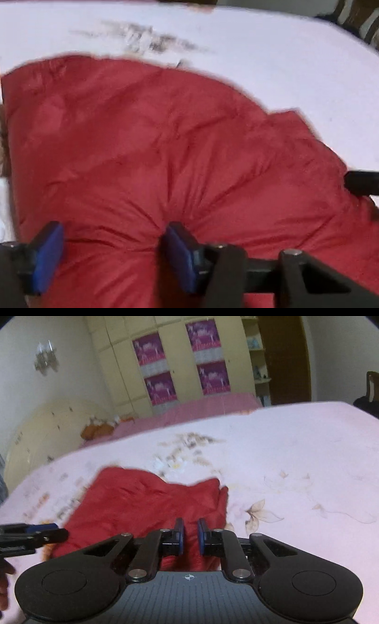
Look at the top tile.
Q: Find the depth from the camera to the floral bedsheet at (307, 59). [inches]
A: 21.3
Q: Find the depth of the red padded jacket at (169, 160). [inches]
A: 6.7
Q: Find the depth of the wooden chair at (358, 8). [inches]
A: 78.3
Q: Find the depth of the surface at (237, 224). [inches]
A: 6.4
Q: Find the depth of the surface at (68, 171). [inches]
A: 6.2
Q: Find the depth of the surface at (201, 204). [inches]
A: 6.4
